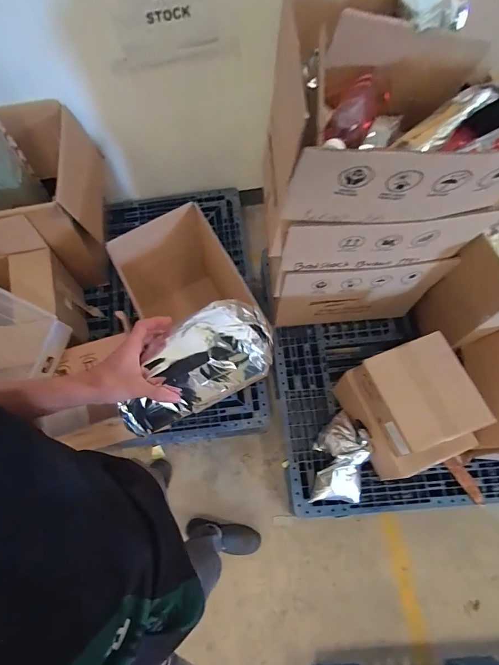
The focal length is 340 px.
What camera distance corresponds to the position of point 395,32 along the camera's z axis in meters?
0.78

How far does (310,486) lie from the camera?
1.12 meters

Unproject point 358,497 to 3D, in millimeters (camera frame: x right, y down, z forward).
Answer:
(373, 584, 1095)

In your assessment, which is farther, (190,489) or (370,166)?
(190,489)

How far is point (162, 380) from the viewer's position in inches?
16.60

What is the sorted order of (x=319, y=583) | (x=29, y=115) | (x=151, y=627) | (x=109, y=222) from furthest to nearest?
(x=109, y=222) > (x=29, y=115) > (x=319, y=583) > (x=151, y=627)

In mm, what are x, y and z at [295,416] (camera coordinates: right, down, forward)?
(172, 345, 1271)

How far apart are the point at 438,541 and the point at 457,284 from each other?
0.93 meters

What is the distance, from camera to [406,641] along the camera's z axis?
3.373 feet

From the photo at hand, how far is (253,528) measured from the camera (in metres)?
1.17

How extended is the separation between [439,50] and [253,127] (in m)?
1.02

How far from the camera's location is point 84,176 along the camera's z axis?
4.772 feet

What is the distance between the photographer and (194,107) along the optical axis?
1.56m

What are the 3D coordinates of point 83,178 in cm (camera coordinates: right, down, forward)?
(-66.2, -56.3, 145.9)

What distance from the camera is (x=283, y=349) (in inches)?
55.12

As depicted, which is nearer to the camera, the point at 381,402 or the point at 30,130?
the point at 381,402

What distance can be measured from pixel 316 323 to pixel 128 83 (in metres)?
1.08

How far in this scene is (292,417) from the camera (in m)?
1.27

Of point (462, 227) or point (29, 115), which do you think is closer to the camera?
point (462, 227)

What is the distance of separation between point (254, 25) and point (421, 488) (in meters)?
1.63

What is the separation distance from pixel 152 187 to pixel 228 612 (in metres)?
1.90

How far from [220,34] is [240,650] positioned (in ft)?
6.86

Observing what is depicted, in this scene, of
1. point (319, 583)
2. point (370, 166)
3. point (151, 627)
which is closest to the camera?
point (151, 627)
